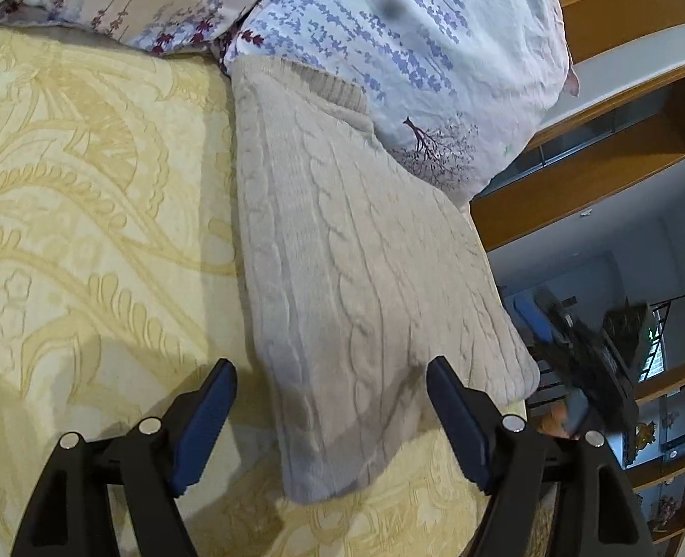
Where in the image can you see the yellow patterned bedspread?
(59,208)

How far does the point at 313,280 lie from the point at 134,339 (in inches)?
2.79

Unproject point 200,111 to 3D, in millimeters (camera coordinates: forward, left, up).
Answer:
(150, 83, 99)

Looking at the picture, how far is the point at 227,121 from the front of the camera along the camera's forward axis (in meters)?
0.165

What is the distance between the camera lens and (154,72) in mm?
130

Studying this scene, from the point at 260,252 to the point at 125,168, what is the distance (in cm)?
7.6

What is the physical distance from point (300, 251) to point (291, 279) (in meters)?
0.012

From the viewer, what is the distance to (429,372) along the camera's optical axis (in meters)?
0.116

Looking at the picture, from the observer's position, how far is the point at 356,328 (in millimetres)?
117

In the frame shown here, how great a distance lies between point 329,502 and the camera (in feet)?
0.404

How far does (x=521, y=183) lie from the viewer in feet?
4.650

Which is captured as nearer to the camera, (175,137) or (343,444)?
(343,444)

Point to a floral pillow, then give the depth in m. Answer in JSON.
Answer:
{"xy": [386, 42], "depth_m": 0.183}

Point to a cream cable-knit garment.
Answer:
(361, 269)

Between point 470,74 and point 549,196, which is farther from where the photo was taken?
point 549,196

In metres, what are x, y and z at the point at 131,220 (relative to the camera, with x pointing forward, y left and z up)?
(0.104, 0.086, 0.024)

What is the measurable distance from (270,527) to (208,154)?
0.604 feet

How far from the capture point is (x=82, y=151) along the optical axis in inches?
3.57

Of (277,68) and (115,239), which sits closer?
(115,239)

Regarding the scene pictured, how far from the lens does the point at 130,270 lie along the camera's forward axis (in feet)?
0.322
